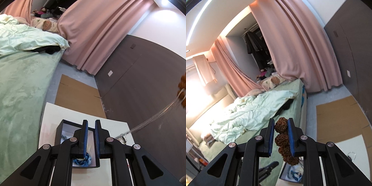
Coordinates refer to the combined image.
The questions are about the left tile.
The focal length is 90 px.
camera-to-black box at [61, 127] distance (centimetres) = 18
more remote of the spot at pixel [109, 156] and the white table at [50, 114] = white table at [50, 114]
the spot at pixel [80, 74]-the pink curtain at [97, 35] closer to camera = pink curtain at [97, 35]
